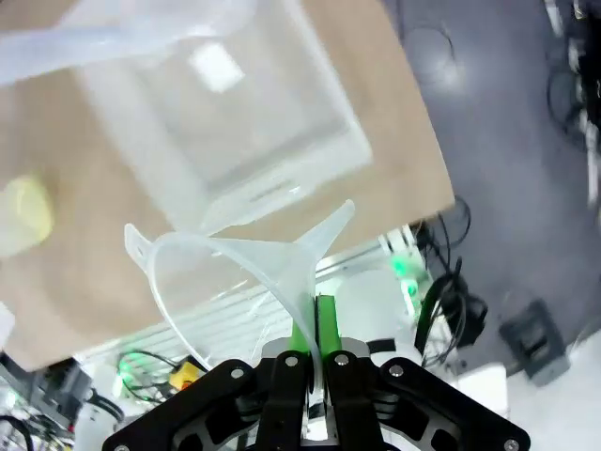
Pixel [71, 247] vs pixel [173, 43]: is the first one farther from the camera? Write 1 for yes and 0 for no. 1
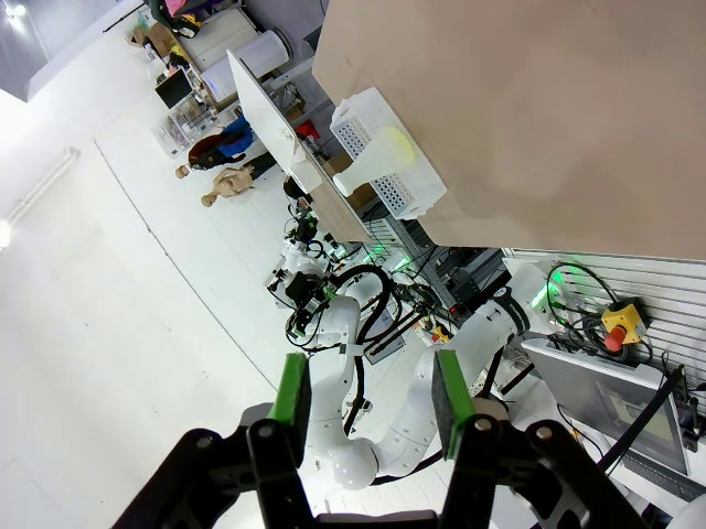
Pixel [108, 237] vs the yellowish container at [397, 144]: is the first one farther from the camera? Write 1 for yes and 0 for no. 1
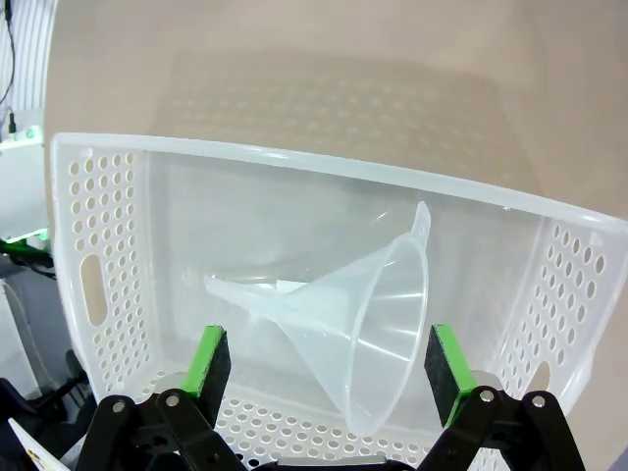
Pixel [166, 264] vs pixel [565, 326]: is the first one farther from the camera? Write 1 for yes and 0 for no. 1
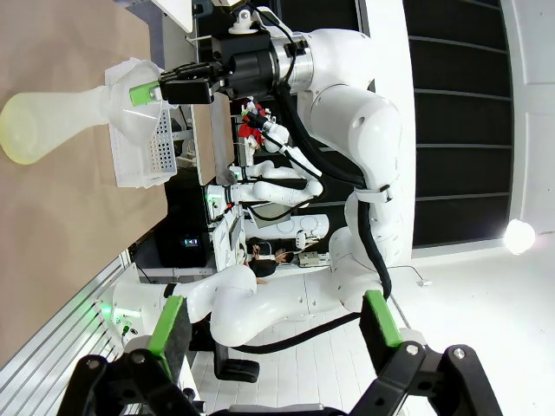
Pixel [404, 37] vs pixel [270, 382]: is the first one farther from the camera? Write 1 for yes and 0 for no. 1
